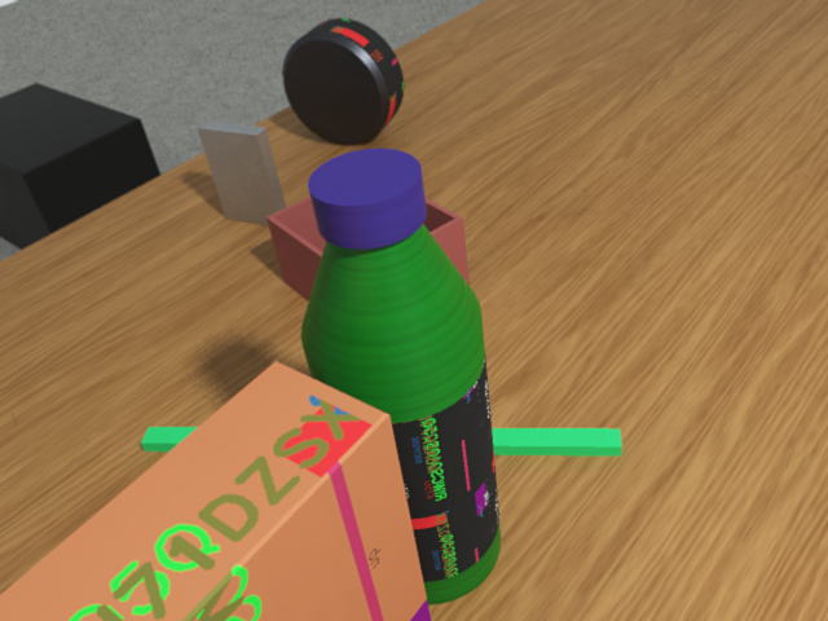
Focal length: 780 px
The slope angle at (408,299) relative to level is 66 deg.
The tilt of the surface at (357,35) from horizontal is 29 deg.
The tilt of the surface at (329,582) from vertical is 0 deg.
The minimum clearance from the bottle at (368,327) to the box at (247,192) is 23.1 centimetres.
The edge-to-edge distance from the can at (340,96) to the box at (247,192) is 9.7 centimetres.
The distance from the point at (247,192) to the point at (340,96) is 11.0 centimetres.
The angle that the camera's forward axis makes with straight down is 52 deg.
